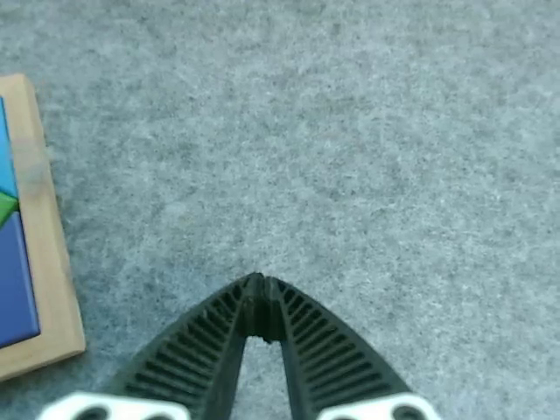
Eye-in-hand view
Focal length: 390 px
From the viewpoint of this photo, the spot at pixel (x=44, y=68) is seven inches away.
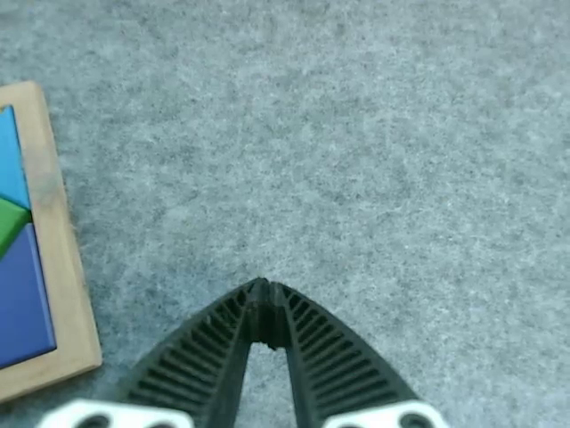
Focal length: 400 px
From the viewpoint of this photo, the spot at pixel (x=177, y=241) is six inches away.
